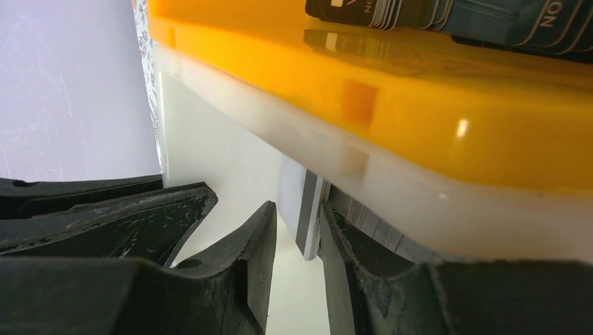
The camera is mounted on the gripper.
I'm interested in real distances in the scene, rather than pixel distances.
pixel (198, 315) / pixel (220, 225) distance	13.3 cm.
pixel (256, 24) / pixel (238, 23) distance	0.8 cm.
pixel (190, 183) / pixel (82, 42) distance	56.2 cm.
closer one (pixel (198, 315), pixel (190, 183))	Pixel (198, 315).
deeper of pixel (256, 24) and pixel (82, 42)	Pixel (82, 42).
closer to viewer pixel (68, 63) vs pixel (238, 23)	Pixel (238, 23).
